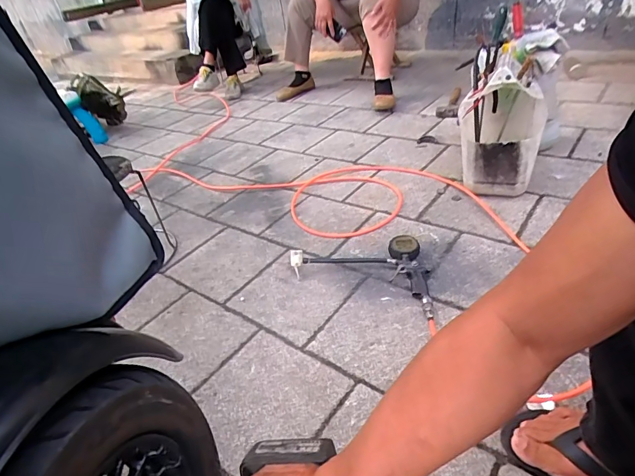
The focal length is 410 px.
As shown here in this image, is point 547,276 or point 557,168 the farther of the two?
point 557,168

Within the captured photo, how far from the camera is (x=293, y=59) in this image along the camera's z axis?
2.227 m

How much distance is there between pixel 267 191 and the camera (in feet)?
4.479

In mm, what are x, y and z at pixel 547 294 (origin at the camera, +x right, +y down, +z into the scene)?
(168, 42, 299)

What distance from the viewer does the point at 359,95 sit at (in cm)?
203.8

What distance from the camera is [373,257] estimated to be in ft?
3.289

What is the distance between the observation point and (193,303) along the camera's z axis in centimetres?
96.8

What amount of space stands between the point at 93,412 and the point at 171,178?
1281 mm

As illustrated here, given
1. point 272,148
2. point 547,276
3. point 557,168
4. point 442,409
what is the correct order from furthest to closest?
point 272,148 → point 557,168 → point 442,409 → point 547,276

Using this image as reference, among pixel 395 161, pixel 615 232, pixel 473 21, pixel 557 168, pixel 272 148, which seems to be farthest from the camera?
pixel 473 21

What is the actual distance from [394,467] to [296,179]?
1.139m

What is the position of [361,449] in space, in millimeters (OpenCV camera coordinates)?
(39, 186, 358)

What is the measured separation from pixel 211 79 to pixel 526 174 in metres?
1.662

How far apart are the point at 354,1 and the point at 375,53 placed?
0.338 m

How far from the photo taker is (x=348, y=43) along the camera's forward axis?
2341mm

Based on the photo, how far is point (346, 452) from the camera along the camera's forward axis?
0.378m

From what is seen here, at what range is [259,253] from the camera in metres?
1.089

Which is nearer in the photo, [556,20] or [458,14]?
[556,20]

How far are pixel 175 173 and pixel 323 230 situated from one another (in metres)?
0.693

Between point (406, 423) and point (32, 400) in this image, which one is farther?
point (406, 423)

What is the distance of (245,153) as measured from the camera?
166.6 centimetres

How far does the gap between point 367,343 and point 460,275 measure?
272 millimetres

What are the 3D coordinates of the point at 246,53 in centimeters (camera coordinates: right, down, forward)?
(-43.2, -112.7, 248.4)
